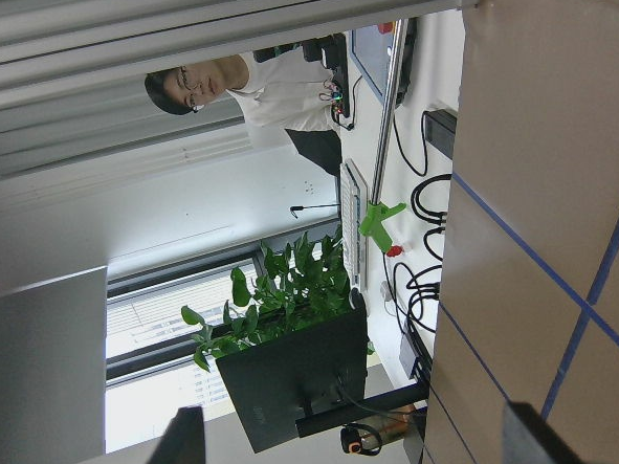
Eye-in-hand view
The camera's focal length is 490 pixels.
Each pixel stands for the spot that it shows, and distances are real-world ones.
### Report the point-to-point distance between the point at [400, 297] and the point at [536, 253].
approx. 71.5 cm

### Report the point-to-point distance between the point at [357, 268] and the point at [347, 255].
approx. 7.2 cm

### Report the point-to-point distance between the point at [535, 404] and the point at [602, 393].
approx. 13.1 cm

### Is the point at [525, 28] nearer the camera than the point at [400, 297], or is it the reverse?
the point at [525, 28]

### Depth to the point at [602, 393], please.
approx. 44.0 cm

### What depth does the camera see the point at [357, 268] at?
approx. 143.2 cm

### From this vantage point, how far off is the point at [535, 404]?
approx. 56.0 cm

